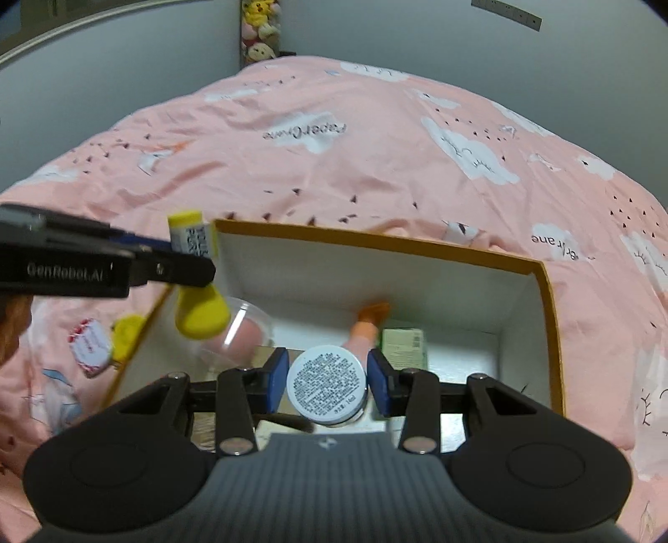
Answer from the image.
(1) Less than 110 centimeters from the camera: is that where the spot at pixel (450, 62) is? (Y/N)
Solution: N.
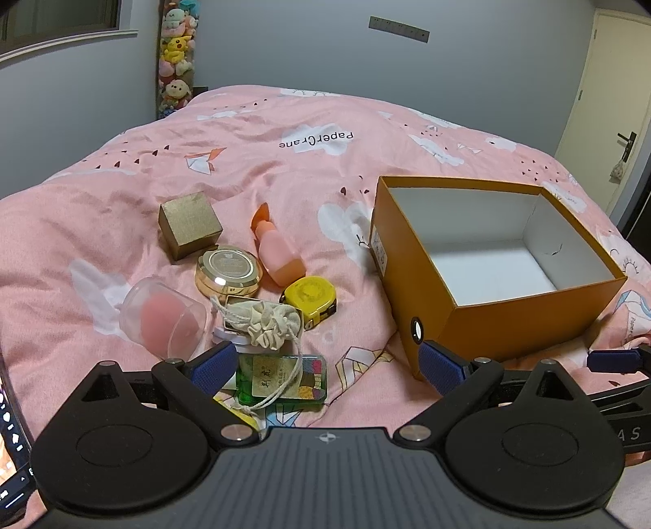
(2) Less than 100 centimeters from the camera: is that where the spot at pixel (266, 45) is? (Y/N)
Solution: N.
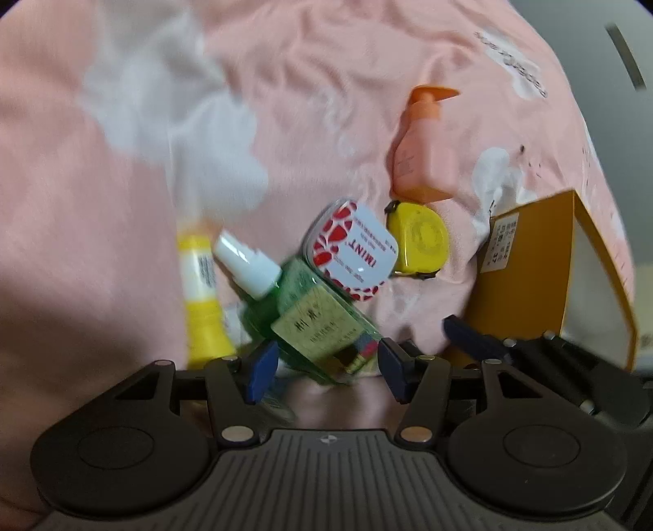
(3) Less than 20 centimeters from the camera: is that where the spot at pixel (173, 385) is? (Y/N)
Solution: Y.
